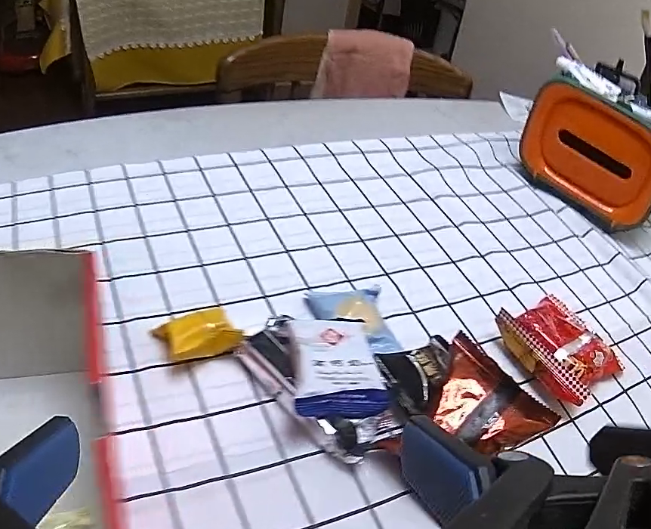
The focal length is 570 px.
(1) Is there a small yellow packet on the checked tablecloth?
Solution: Yes, there is.
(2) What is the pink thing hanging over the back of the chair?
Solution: It is a pink cloth that looks like a towel.
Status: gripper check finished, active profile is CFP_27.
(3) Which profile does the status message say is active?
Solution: The active profile is CFP_27.
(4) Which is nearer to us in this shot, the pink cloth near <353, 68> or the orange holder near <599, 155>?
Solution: I'd say the orange holder.
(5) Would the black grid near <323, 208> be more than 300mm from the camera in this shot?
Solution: Yes.
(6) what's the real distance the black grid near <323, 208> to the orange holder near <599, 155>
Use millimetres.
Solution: About 342mm, straight-line.
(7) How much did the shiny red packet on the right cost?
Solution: Can't tell from the photo.
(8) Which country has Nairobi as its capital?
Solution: Nairobi is the capital of Kenya.
